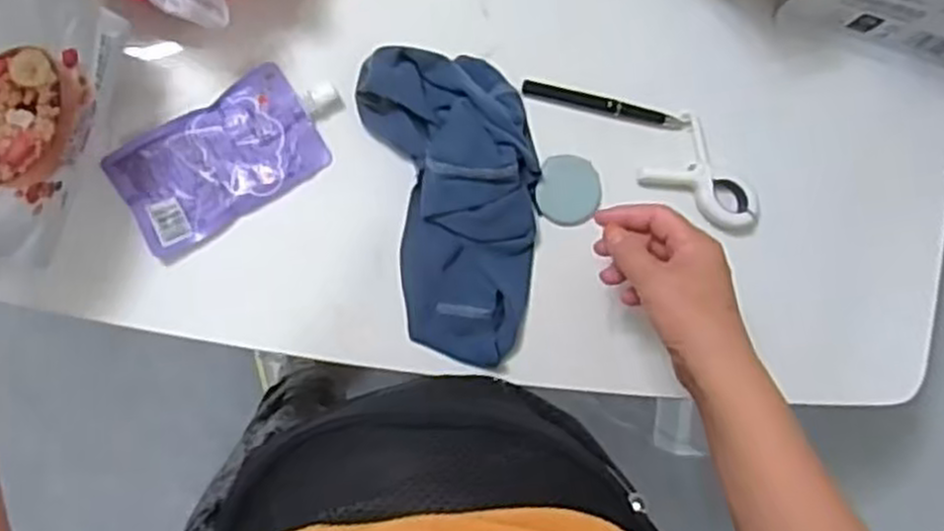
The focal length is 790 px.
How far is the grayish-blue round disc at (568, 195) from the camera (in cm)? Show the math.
Edges: (568, 155), (568, 227)
Physical span across the line of sight ≈ 5.5 cm
Span in pixels = 227 - 155 = 72 px
Distance from the camera = focal length * physical span / span in pixels = 790 * 5.5 / 72 = 60.3 cm
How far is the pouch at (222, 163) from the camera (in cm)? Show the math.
Edges: (131, 214), (337, 93)
Physical span across the line of sight ≈ 17.6 cm
Span in pixels = sqrt((337 - 131)^2 + (214 - 93)^2) = 239 px
Distance from the camera = focal length * physical span / span in pixels = 790 * 17.6 / 239 = 58.2 cm
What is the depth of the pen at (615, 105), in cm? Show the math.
Edges: (521, 87), (687, 127)
Physical span across the line of sight ≈ 13.3 cm
Span in pixels = sqrt((687 - 521)^2 + (127 - 87)^2) = 171 px
Distance from the camera = focal length * physical span / span in pixels = 790 * 13.3 / 171 = 61.4 cm
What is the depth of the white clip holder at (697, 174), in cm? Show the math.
Edges: (642, 169), (751, 230)
Physical span across the line of sight ≈ 9.7 cm
Span in pixels = sqrt((751 - 642)^2 + (230 - 169)^2) = 125 px
Distance from the camera = focal length * physical span / span in pixels = 790 * 9.7 / 125 = 61.3 cm
